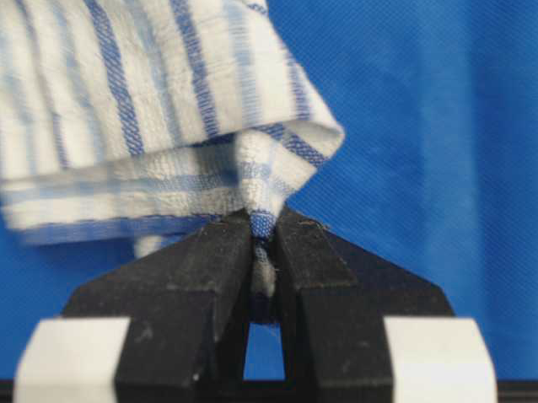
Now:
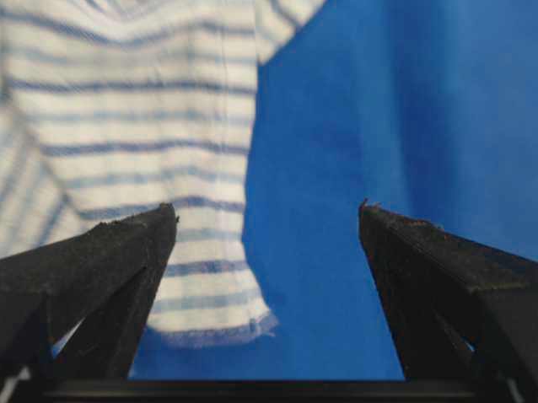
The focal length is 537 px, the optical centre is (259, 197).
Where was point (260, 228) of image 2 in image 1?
hidden
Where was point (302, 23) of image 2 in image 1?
out of view
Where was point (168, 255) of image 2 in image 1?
on the gripper
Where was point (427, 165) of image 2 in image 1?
[512, 182]
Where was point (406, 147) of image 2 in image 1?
[484, 157]
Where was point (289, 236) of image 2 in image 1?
hidden
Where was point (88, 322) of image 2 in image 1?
on the gripper
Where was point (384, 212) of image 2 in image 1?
on the gripper
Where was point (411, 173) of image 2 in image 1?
[490, 192]
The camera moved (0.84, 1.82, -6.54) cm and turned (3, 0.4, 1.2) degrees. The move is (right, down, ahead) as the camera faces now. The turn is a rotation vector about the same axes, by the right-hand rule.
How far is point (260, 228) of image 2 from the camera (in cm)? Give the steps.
In image 1: hidden, so can't triangulate
Depth by eye ≈ 25.2 cm
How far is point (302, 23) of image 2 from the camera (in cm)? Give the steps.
In image 1: out of view, so can't triangulate
Depth by eye ≈ 26.1 cm
